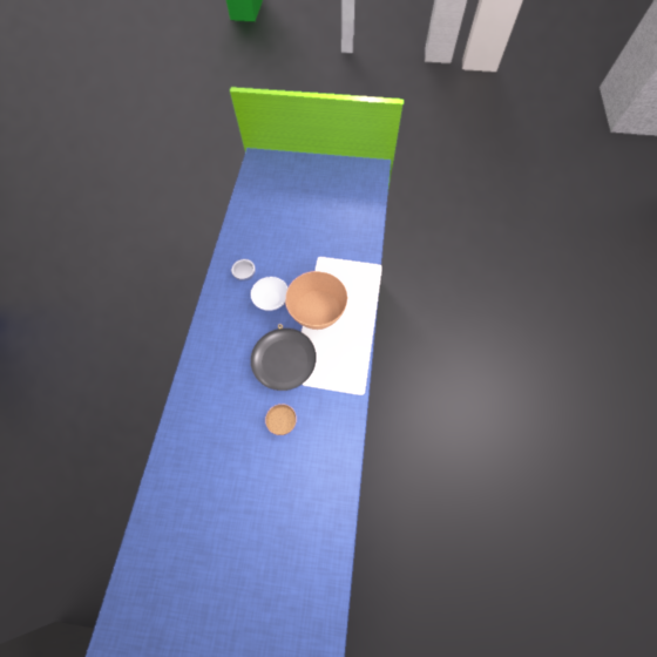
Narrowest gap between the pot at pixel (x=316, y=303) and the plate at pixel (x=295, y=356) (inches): 0.7
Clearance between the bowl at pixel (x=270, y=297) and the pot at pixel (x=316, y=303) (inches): 0.6
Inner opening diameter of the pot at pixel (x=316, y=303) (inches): 7.0
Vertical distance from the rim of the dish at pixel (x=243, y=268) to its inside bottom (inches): 0.7
